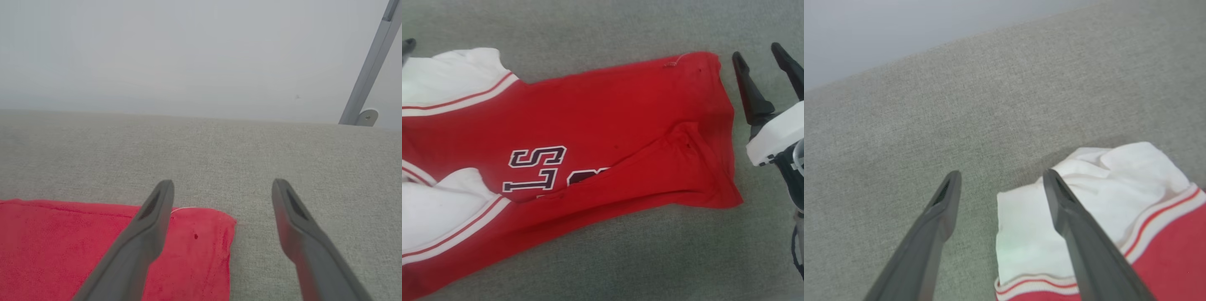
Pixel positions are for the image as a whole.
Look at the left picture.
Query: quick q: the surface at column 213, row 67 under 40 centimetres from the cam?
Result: no
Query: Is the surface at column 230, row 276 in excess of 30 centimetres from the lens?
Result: no
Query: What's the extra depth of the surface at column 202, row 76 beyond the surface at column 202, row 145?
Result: 18.4 centimetres
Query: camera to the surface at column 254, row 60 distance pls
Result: 46.0 centimetres
